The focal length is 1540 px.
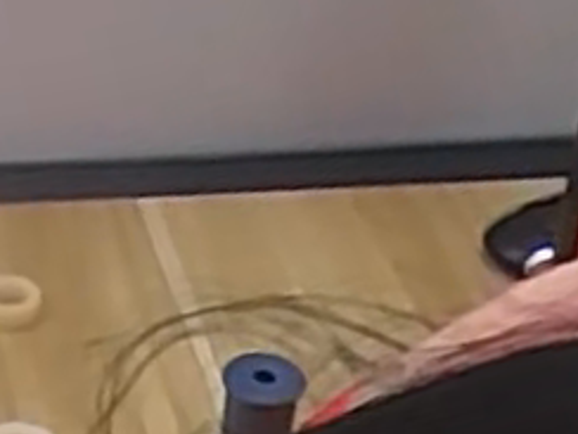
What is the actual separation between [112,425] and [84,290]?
7.2 centimetres

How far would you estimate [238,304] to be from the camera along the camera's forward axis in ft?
1.75

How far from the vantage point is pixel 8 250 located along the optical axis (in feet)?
1.77

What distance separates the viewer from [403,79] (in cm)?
61.4

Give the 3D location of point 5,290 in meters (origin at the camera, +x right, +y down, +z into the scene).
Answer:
(-0.094, 0.024, 0.506)

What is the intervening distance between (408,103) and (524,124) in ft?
0.22

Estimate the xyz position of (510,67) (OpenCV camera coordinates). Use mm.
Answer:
(87, -59, 632)

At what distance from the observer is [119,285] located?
533mm

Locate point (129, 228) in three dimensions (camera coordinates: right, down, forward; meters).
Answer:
(-0.059, 0.004, 0.565)

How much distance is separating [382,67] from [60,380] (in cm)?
19.4

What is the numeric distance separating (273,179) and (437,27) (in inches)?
3.36

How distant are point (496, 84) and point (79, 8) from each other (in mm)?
205

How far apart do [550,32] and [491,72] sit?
0.093ft

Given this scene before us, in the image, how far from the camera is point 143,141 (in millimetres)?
588

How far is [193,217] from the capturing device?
1.894 feet

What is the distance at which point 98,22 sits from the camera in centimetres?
51.2

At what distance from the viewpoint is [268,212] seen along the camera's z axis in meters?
0.59

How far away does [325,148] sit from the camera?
626 millimetres
